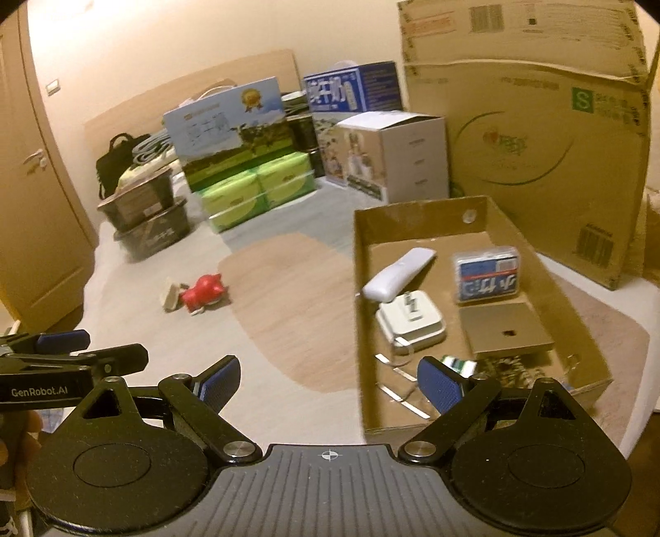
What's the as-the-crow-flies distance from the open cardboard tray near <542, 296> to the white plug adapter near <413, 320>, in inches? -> 6.1 inches
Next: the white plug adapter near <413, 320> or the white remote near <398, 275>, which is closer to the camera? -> the white plug adapter
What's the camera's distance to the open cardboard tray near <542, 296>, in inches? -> 11.1 inches
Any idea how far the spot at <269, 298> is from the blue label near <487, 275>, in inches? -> 11.2 inches
